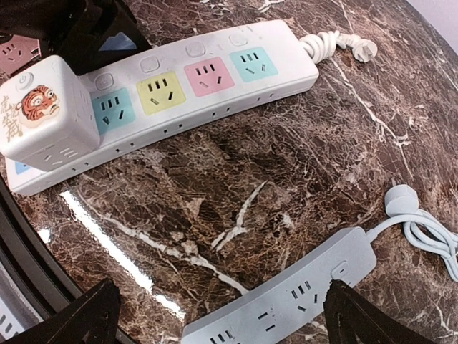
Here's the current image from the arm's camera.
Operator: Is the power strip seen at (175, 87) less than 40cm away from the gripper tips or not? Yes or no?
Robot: yes
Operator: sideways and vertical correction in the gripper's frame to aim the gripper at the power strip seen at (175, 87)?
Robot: 3.8cm to the left, then 6.8cm up
